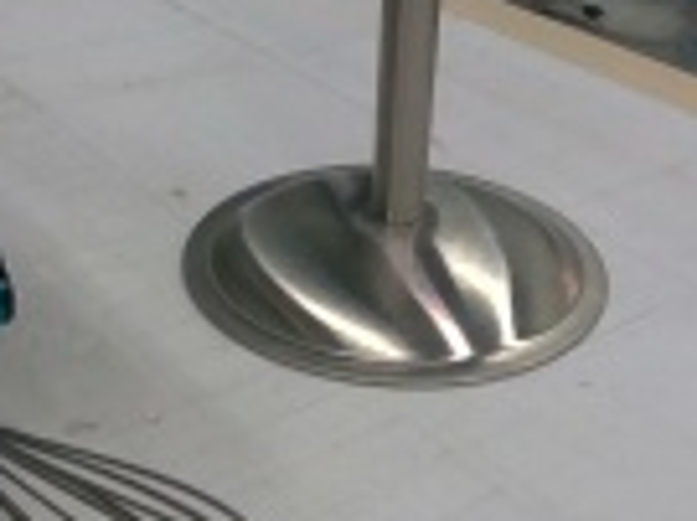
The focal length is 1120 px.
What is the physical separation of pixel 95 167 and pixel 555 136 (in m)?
0.200

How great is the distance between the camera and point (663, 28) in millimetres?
2645

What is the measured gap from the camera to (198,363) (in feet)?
1.116

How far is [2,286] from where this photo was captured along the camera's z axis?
27.7 centimetres

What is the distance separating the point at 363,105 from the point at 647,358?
0.218 m

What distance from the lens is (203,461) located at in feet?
0.987

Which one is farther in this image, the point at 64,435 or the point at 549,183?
the point at 549,183

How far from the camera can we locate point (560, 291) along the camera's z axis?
1.222ft

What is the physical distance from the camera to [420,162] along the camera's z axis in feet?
1.227

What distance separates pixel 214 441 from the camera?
1.011 ft

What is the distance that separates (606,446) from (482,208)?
0.411 ft

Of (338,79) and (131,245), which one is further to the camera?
(338,79)

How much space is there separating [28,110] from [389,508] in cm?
29.3

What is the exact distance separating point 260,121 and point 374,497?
24.8cm

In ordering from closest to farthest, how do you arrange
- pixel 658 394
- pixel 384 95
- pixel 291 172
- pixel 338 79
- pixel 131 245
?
pixel 658 394 < pixel 384 95 < pixel 131 245 < pixel 291 172 < pixel 338 79

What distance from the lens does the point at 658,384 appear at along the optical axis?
33.8 cm

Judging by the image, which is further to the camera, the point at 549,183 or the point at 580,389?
the point at 549,183

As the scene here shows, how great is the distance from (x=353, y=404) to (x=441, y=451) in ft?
0.100

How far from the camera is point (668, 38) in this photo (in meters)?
2.574

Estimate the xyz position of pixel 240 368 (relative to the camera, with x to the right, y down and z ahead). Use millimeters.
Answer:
(-32, 33, 338)

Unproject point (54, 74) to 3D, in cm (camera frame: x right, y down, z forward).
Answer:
(-14.2, -8.9, 53.9)

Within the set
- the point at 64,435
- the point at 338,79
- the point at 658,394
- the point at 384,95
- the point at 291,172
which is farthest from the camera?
the point at 338,79

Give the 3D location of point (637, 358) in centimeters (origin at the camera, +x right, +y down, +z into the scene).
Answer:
(9.0, 3.1, 35.1)
